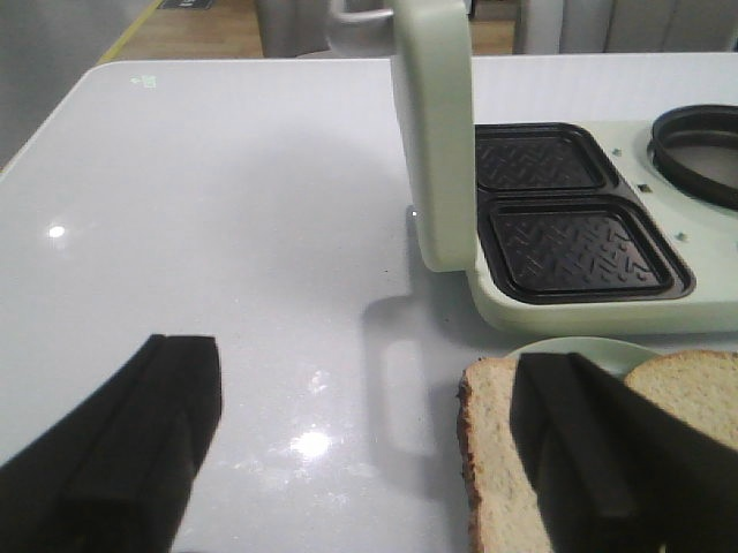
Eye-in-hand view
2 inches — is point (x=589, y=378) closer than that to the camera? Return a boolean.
False

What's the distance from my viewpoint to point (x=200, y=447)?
96 millimetres.

